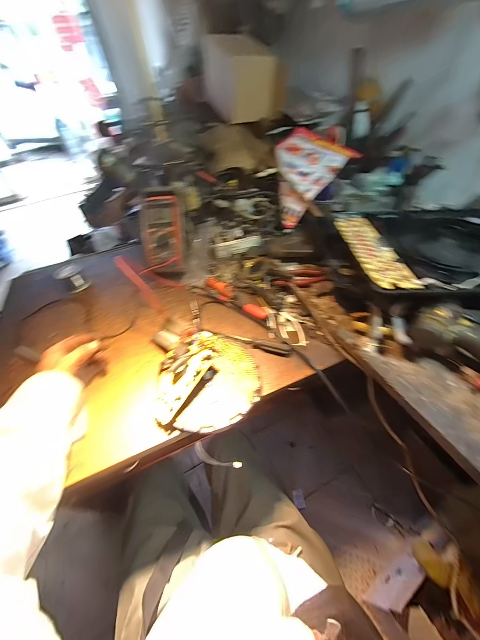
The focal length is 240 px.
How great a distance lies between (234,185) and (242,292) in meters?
0.37

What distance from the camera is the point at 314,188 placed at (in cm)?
64.5

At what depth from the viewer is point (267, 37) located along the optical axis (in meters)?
1.03

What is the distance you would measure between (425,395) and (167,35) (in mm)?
2674

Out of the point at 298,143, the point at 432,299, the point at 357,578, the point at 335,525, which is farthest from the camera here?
the point at 335,525

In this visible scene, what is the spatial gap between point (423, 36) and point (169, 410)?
1.10 metres

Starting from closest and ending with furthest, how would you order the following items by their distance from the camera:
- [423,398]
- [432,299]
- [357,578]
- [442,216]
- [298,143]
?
[423,398] → [432,299] → [442,216] → [298,143] → [357,578]

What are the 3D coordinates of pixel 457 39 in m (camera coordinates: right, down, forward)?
(0.525, -0.680, 0.576)

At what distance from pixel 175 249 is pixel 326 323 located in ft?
1.38

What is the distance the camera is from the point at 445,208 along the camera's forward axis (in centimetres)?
69.9

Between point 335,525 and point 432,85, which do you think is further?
point 335,525

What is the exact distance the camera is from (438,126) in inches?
27.39

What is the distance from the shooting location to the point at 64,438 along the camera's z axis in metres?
0.36

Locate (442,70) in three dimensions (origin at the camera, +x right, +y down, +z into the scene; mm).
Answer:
(534, -660, 629)

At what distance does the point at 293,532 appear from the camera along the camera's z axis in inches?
19.60

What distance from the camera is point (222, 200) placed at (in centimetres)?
71.1

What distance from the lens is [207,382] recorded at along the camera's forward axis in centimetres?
42.3

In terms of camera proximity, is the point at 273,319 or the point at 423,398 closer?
the point at 423,398

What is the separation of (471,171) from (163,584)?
1.24 m

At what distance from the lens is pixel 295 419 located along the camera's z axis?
110.2cm

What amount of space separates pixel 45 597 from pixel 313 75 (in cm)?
212.6

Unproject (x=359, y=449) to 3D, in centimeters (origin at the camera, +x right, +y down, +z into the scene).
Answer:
(49.6, 54.0, 100.1)

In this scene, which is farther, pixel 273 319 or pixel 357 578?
pixel 357 578
